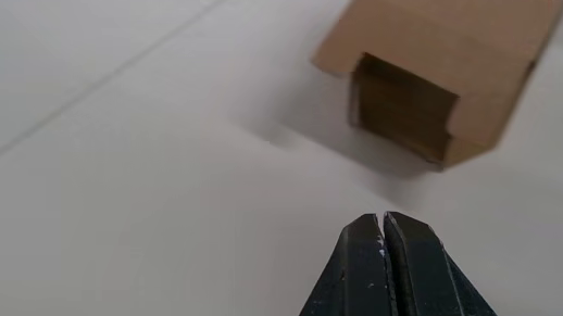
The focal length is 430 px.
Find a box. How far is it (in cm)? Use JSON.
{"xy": [442, 52], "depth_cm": 21.0}
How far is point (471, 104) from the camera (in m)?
0.202
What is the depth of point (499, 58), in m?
0.210
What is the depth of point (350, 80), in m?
0.228
